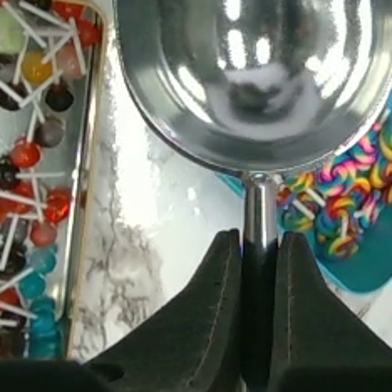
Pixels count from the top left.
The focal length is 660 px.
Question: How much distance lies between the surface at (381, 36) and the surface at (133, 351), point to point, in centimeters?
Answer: ~7.9cm.

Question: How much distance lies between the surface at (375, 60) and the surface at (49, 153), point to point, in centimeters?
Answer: ~25.0cm.

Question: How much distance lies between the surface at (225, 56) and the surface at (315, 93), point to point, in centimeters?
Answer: ~1.9cm.

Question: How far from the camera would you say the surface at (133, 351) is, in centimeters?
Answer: ~8.6cm.

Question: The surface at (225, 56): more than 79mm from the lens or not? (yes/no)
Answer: Yes.

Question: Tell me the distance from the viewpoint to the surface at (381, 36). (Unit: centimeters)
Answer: ~12.6cm.

